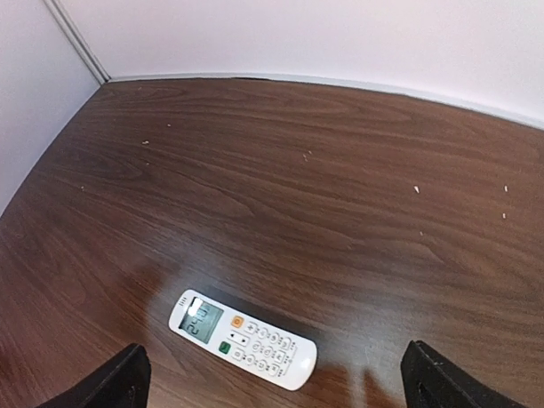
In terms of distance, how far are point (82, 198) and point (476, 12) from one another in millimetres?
643

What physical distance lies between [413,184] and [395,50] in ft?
0.669

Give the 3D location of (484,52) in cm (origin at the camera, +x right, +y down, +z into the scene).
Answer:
(28.0, -20.0, 29.3)

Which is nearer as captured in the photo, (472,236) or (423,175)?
(472,236)

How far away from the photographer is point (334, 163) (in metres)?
0.351

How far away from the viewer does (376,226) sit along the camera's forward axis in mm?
295

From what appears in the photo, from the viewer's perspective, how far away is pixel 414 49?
0.347 m

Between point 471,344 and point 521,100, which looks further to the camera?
point 521,100

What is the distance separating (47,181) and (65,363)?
394 mm

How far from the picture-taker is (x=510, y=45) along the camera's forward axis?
26.4cm

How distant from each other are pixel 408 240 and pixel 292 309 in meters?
0.133

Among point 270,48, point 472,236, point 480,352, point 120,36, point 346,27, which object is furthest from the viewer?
point 120,36

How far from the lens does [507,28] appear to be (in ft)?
0.822

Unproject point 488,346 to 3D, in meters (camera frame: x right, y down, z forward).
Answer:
(0.194, 0.127, 0.201)

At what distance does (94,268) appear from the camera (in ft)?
1.164

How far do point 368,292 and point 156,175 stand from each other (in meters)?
0.324

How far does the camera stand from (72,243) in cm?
39.1

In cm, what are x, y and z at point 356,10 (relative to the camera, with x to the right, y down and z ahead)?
(11.5, -26.3, 34.0)

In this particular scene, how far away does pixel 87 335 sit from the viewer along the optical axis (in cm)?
30.1

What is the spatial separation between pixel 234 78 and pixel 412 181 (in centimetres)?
36.1

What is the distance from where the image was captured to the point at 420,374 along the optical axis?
0.262ft

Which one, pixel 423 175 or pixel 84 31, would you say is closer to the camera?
pixel 423 175

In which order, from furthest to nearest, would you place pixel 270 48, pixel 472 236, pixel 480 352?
pixel 270 48, pixel 472 236, pixel 480 352
